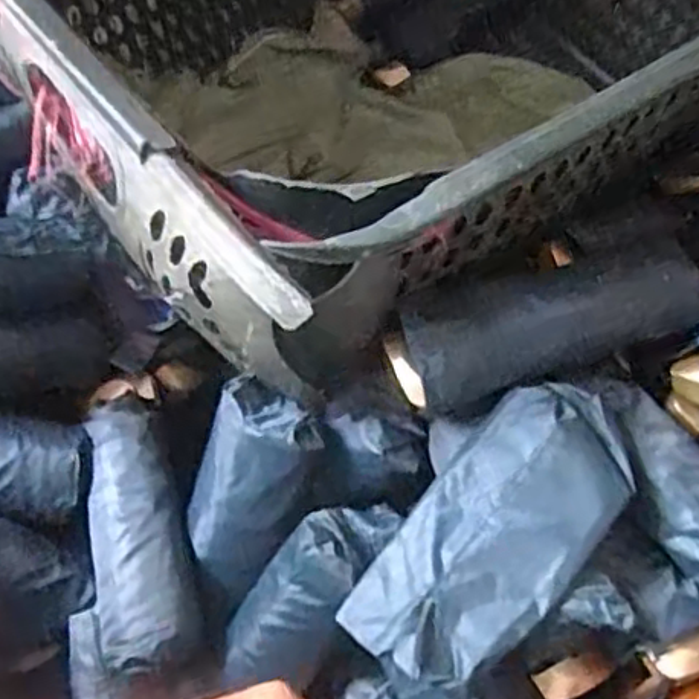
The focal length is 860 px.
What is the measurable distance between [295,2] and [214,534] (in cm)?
46.9

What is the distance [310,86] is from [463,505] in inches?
18.27

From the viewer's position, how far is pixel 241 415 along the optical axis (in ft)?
1.53

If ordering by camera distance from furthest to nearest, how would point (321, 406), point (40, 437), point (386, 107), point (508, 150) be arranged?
point (386, 107) > point (40, 437) > point (321, 406) > point (508, 150)

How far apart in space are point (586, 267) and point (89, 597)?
0.35 metres

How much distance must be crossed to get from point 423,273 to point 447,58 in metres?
0.44

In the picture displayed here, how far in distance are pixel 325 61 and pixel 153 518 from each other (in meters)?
0.45

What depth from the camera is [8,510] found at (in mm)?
503

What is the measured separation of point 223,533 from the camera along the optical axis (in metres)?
0.49

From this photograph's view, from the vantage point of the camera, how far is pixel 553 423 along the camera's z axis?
42.4cm

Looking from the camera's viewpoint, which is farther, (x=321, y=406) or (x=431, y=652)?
(x=321, y=406)

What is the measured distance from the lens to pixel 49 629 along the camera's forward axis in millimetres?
507

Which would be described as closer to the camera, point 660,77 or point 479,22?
point 660,77

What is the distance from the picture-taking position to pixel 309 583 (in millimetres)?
446

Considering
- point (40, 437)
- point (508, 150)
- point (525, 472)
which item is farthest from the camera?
point (40, 437)

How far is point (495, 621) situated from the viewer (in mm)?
404

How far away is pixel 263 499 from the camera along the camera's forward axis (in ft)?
1.56

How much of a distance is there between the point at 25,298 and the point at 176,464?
133mm

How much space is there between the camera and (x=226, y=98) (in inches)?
28.79

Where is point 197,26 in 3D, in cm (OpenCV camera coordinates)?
(-12.4, -26.4, 68.5)

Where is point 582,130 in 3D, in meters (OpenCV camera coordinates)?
(0.106, -0.100, 0.385)

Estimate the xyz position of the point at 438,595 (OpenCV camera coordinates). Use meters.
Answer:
(0.042, 0.114, 0.414)

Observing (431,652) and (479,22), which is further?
(479,22)
